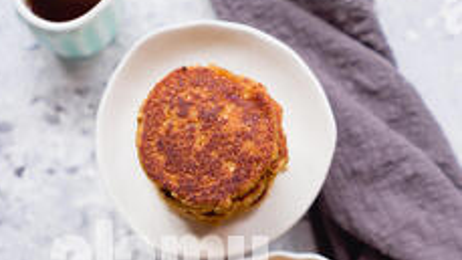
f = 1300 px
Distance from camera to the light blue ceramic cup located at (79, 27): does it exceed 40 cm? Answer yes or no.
Yes
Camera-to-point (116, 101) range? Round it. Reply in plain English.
Somewhere near 85 cm.
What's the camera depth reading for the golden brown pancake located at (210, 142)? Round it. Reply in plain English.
81 cm from the camera.
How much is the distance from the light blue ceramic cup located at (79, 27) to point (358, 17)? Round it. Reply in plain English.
About 19 cm.
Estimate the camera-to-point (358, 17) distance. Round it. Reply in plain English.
It's 87 cm away.
